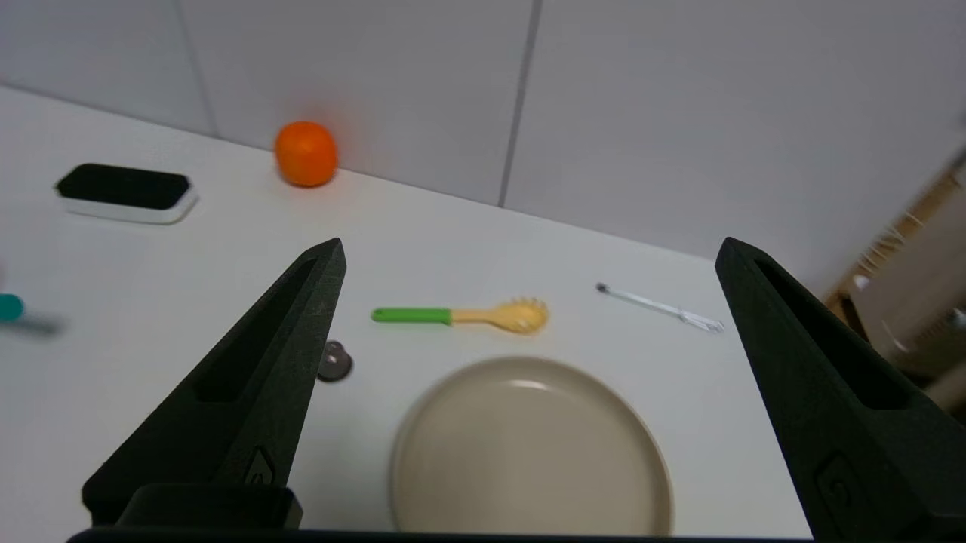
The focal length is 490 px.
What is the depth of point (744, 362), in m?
0.514
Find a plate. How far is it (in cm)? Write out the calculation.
Location: (528, 455)
Edges: (395, 444), (656, 447)
Size in pixels = sqrt((656 - 395)**2 + (447 - 444)**2) = 261 px
Actual size ~ 21.0 cm
Distance = focal length * actual size / size in pixels = 490 * 21.0 / 261 = 39.4 cm
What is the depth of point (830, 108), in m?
0.453
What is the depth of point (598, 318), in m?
0.530
